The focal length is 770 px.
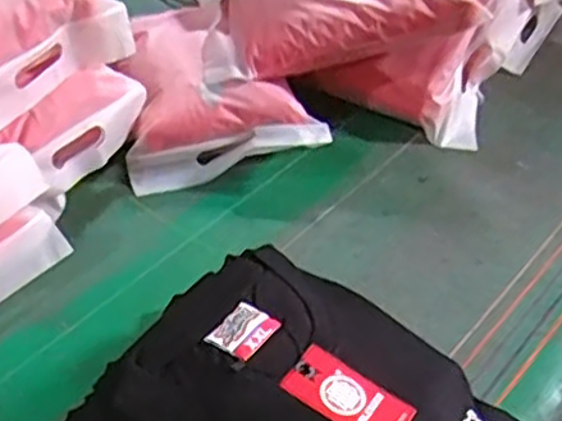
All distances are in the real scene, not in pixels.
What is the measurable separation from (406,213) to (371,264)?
10.7 cm

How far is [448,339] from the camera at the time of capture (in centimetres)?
81.3

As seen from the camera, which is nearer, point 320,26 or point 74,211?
point 74,211

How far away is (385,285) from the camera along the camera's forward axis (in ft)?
2.75

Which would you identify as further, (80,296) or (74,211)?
(74,211)

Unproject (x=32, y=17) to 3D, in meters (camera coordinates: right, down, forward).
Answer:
(-0.257, -0.196, 0.816)

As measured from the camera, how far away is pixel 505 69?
119.9cm

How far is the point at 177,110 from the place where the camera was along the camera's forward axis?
0.94 meters

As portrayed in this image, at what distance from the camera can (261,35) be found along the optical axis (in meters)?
0.99

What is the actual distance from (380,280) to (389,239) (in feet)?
0.21

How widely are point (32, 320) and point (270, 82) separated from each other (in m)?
0.42

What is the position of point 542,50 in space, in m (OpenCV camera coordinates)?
(0.402, -0.241, 1.278)

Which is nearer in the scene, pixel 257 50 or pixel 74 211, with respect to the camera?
pixel 74 211

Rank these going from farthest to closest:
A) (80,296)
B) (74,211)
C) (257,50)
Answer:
(257,50)
(74,211)
(80,296)

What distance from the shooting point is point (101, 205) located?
35.69 inches

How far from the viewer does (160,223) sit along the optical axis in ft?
2.96

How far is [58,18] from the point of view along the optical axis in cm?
84.3

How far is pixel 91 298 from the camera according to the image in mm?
807

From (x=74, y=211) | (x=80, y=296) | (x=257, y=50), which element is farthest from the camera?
(x=257, y=50)

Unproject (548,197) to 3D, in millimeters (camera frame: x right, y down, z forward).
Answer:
(336, -12, 1013)

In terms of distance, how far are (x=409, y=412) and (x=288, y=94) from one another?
53.2 centimetres

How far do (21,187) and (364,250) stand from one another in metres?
0.37

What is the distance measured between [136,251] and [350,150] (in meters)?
0.34
